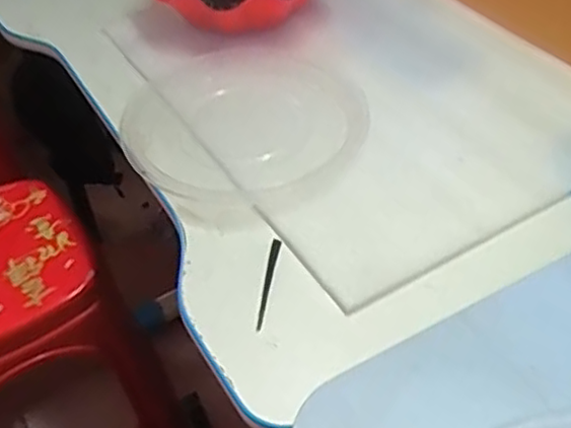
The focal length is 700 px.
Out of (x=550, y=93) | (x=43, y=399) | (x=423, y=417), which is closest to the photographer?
(x=423, y=417)

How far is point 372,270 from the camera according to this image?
548 millimetres

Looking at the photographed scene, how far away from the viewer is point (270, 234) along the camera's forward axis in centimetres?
58.6

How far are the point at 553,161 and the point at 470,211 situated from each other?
0.103 m

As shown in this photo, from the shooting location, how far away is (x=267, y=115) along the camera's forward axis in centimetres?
68.4

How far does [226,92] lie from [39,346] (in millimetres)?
402

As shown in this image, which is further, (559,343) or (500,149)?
(500,149)

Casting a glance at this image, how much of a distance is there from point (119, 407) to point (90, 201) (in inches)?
16.56

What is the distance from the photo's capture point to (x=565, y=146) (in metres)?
0.644

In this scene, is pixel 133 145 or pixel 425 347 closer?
pixel 425 347

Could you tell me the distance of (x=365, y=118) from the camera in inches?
25.99

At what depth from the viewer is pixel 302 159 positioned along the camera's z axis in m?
0.644

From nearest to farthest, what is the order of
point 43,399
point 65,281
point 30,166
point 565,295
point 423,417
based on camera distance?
1. point 423,417
2. point 565,295
3. point 65,281
4. point 43,399
5. point 30,166

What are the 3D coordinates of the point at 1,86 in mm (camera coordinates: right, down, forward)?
(-522, -234, 1271)

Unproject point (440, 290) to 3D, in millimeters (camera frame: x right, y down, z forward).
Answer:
(124, 61, 559)

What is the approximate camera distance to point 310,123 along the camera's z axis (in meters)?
0.672

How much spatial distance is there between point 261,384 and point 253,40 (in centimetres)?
39.8

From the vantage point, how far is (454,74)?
0.710 meters

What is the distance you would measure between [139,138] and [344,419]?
0.374 m

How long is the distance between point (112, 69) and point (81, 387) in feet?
2.504

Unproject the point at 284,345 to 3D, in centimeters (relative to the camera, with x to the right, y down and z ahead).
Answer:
(-0.1, 9.8, 51.8)

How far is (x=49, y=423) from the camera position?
1.331 m

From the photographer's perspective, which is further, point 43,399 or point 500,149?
point 43,399
